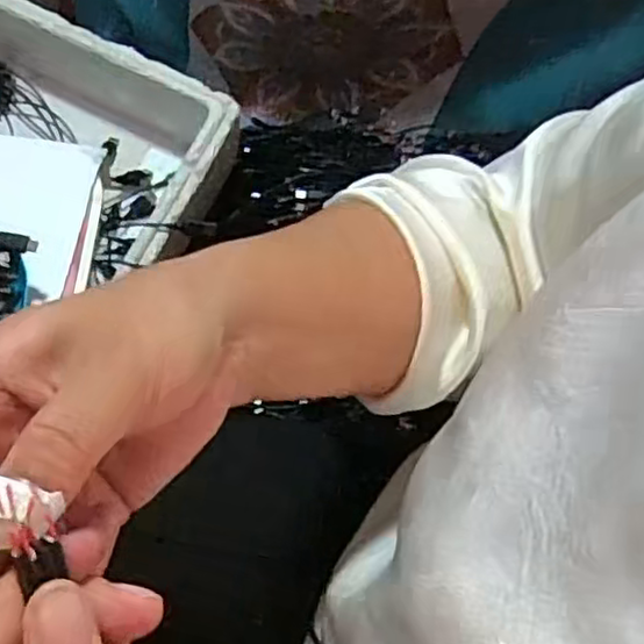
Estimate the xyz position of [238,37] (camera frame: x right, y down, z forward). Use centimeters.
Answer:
(-10.0, -32.5, 87.5)

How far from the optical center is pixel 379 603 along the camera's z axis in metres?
0.305

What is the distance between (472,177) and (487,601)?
0.623 ft

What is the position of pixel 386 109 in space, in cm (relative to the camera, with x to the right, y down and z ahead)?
(6.9, -26.4, 99.2)

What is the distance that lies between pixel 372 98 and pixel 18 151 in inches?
22.52

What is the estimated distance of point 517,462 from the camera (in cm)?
28.0

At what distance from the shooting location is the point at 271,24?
2.814 feet

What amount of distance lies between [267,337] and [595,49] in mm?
789

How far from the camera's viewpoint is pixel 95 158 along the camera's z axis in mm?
495

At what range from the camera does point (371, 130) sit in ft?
3.312

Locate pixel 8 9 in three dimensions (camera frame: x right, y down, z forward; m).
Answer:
(-0.326, -0.328, 0.746)

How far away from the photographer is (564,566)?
9.92 inches

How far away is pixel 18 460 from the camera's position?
0.608 feet

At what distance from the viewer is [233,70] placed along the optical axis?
92.2cm

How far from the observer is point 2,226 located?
1.616 feet
